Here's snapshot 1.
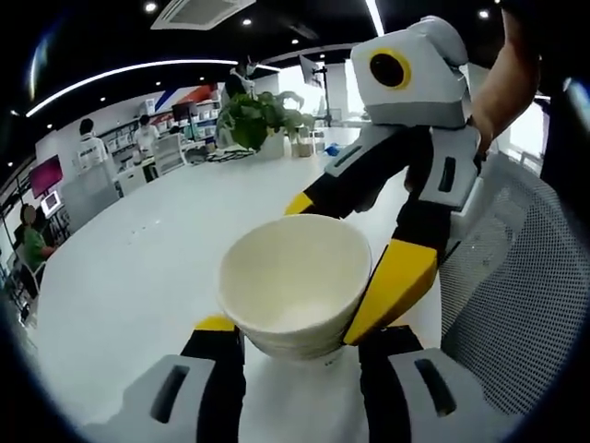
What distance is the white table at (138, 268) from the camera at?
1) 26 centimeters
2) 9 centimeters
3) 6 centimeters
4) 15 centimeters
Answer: 1)
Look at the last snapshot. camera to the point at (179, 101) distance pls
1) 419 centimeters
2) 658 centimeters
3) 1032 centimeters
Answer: 1)
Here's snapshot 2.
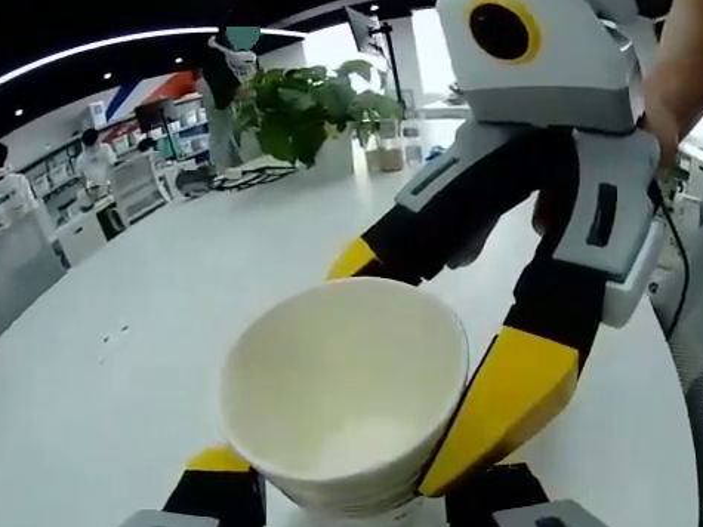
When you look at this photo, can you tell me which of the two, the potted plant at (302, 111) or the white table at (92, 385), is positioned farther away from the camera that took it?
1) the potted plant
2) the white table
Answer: 1)
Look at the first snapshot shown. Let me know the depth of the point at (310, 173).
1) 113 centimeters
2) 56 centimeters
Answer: 2)
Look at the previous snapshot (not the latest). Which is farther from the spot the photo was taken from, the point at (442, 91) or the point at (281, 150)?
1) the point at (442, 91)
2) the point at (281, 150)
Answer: 2)
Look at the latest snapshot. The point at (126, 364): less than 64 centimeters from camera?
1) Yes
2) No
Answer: 1)
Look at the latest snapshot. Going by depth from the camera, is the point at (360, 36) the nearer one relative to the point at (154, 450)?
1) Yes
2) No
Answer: 2)
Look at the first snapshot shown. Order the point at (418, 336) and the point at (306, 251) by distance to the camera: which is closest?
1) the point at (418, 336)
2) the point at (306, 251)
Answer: 2)
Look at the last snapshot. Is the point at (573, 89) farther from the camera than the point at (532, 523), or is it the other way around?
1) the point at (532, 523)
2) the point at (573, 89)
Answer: 2)
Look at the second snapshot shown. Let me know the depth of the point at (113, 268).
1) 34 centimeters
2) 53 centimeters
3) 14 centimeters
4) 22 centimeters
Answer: 2)
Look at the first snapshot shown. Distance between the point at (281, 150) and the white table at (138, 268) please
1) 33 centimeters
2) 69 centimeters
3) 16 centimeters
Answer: 2)
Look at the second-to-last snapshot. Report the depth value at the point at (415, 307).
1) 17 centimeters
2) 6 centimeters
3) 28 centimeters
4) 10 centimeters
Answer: 1)
